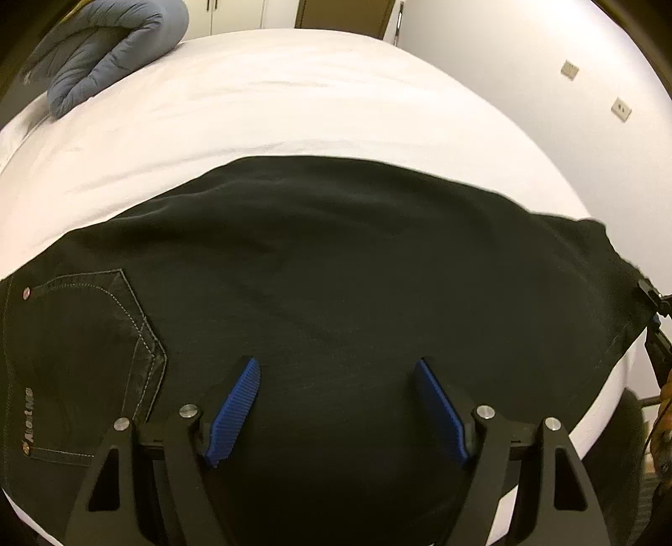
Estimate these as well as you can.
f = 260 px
<question>Give me the depth of the spot at 229,422. Reply in plain English.</question>
<answer>The camera sees the spot at 229,422 at a depth of 71 millimetres.</answer>
<question>How far does the spot at 416,101 lie from the point of view of this shot? Reply in plain English.</question>
<answer>The camera is separated from the spot at 416,101 by 283 millimetres.</answer>
<question>Where along the depth axis is the spot at 381,468, counting from the camera? Reply in plain English.</question>
<answer>Measured from the camera, the spot at 381,468 is 90 millimetres away.</answer>
<question>What's the distance from my viewpoint to the spot at 344,381? Reply in plain English.</question>
<answer>The spot at 344,381 appears at a camera distance of 107 millimetres.</answer>
